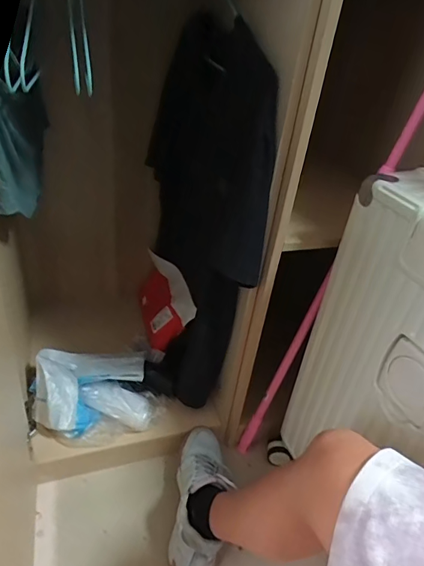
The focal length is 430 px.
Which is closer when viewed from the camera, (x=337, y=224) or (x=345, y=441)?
(x=345, y=441)

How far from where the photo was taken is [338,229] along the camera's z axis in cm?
69.1

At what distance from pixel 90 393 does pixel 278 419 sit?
0.412m

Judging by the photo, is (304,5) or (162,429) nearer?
(304,5)

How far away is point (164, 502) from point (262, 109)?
0.749 metres

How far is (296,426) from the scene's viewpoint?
83.9cm

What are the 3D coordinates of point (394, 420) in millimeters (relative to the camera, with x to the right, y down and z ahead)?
(256, 193, 603)

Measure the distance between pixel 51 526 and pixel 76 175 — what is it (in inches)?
31.34

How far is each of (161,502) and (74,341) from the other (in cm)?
60.7

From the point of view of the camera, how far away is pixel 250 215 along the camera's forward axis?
694 millimetres

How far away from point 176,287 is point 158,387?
0.874ft

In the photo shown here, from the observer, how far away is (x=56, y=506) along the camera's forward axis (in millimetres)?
830

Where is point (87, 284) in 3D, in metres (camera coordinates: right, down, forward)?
(-0.367, 0.005, 1.258)

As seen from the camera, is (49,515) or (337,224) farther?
(49,515)

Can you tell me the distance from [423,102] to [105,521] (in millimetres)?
906

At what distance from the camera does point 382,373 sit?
0.619m

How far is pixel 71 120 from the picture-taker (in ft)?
3.313

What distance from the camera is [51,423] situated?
85.6 cm

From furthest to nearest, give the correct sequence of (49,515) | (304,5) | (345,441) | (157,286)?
(157,286) > (49,515) > (304,5) > (345,441)

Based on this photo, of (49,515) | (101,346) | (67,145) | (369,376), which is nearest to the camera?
(369,376)

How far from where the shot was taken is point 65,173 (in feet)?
3.621

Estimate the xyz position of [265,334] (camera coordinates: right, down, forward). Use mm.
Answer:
(105, 101, 832)

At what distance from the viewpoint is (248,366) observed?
87.7 centimetres
